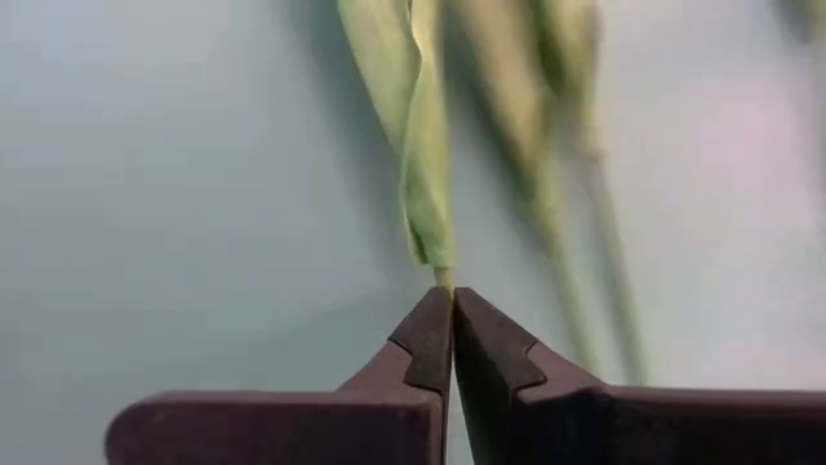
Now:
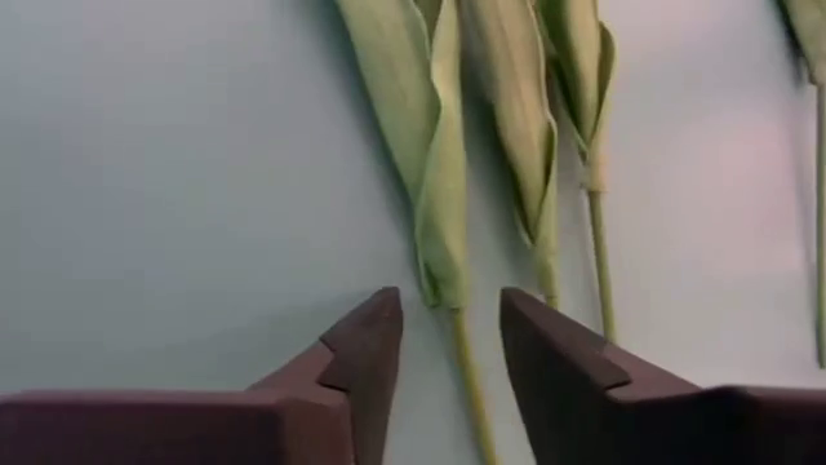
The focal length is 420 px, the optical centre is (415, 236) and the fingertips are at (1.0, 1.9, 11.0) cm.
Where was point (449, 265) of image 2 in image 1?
[434, 220]
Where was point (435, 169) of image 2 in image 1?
[416, 123]
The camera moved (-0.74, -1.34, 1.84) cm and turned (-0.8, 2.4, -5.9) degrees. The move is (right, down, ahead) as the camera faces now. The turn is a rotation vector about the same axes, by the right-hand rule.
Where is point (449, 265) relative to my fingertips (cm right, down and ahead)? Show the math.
Match in image 1: (434, 220)
Lens distortion: small
Without the rotation = (434, 220) rotated by (0.8, -2.4, 5.9) degrees = (418, 215)
Shift in y = 215 − 265 = -50 px
Pixels from centre = 215 − 236 = -21 px
Depth = (focal length × move down − pixels from centre × move ahead) ÷ shift = (420 × (-1.34) − (-21) × 1.84) ÷ (-50) = (-562.8 − (-38.64)) ÷ (-50) = -524.16 ÷ (-50) = 10.5 cm
Right of the camera = (x − centre x) × depth ÷ focal length = (449 − 415) × 10.5 ÷ 420 = 0.8 cm
Down from the camera = (y − centre y) × depth ÷ focal length = (265 − 236) × 10.5 ÷ 420 = 0.7 cm
Offset = (right, down, depth) − fingertips = (0.8, 0.7, 10.5) − (1.0, 1.9, 11.0) = (-0.2, -1.2, -0.5) cm
If I closed now, would that point be between the fingertips? maybe
